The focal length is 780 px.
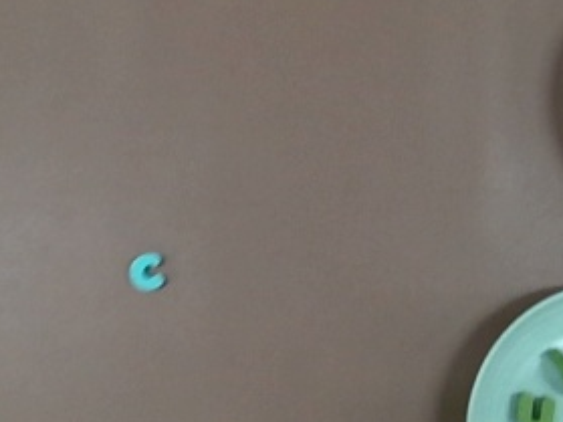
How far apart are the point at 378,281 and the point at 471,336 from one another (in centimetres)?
7.2

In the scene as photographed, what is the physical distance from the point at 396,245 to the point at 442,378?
9.5 centimetres

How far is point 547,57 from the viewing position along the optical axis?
0.569m

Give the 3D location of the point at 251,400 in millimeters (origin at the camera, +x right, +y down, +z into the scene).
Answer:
(-21, 130, 538)

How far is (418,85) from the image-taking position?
56.4 centimetres

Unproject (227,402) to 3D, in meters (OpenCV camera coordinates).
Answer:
(-0.038, 0.131, 0.538)

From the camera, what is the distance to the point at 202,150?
55.4cm

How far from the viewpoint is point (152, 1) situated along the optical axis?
56.5 centimetres

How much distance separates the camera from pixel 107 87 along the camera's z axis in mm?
557

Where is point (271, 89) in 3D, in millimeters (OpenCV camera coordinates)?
(-8, -87, 560)

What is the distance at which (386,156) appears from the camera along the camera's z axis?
558mm

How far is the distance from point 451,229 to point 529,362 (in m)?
0.103

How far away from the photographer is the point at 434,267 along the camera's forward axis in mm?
551

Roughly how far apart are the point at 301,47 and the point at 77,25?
0.540 ft

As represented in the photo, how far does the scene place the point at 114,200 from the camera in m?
0.549

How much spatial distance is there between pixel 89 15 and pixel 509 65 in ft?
0.998

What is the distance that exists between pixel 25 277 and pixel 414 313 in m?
0.273

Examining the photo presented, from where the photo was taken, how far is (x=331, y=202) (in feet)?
1.816
